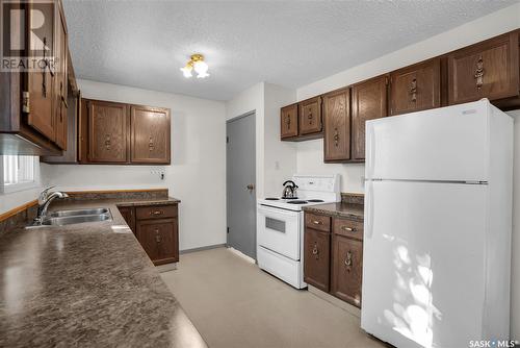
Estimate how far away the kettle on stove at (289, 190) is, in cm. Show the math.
Opposite edges: (289, 179), (289, 199)
Real size: about 25.9 cm
Size in pixels = 199 - 179 = 20 px
Focal length: about 260 px
Depth = focal length * real size / size in pixels = 260 * 25.9 / 20 = 336.7 cm
